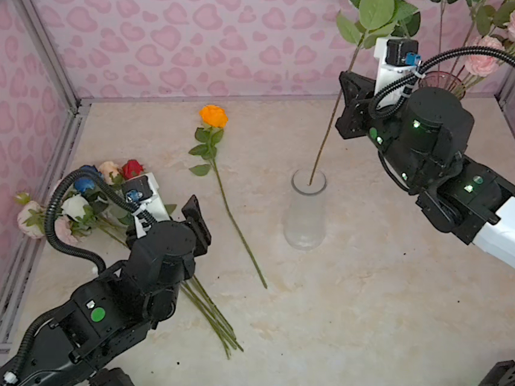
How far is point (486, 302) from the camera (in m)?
0.879
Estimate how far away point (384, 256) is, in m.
0.944
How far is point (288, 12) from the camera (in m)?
1.073
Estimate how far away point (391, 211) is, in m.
1.019
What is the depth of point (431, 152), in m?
0.511
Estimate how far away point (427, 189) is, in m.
0.516
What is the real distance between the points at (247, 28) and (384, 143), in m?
0.629
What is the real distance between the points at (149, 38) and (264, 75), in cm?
31.0
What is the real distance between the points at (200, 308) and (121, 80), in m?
0.659
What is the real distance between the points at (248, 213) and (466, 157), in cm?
55.8
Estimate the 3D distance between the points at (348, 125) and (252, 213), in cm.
46.7
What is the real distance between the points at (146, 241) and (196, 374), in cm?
41.9
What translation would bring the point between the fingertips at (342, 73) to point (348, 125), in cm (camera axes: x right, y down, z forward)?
-0.6, 7.9, -7.7
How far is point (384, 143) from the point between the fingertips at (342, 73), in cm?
15.0
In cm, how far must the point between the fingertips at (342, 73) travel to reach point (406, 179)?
20.3
